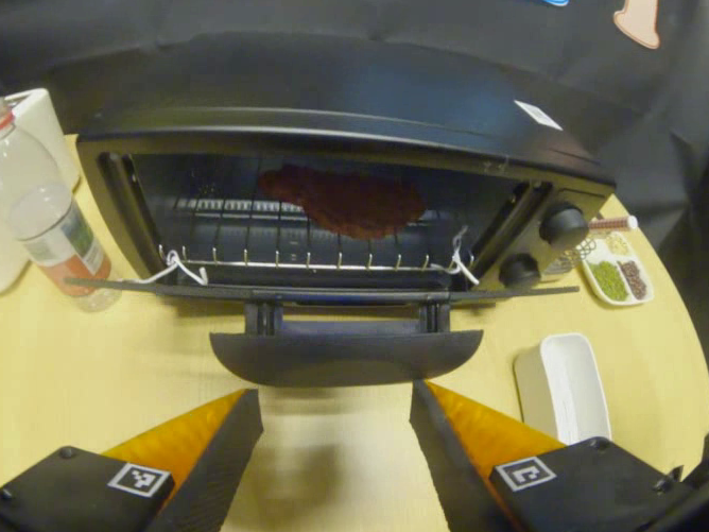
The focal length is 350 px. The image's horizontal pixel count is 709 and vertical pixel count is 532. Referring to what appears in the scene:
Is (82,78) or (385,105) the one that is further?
(82,78)

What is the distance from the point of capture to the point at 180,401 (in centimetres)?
21.3

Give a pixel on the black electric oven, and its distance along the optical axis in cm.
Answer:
(326, 146), 13.0 cm

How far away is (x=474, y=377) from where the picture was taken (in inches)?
10.68

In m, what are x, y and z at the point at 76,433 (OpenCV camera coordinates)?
(-0.214, 0.161, 0.169)

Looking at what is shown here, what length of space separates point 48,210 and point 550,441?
0.291 metres

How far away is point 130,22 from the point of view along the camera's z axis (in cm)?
29.2

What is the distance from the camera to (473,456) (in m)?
0.087

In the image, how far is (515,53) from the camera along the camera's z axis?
42.0 centimetres

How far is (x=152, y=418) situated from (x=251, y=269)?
6.27 inches

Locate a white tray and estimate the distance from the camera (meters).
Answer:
(565,382), 0.271 meters

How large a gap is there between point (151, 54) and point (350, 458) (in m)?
0.631

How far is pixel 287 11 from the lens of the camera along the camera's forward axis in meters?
0.342

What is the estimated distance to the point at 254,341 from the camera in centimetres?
13.1

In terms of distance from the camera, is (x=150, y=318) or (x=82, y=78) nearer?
(x=150, y=318)

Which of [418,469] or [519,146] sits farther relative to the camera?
[418,469]

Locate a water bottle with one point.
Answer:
(37, 209)

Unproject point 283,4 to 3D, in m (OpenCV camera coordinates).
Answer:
(-0.090, -0.412, 0.331)

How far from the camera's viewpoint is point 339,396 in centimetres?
24.5

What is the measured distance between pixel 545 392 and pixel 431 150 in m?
0.234
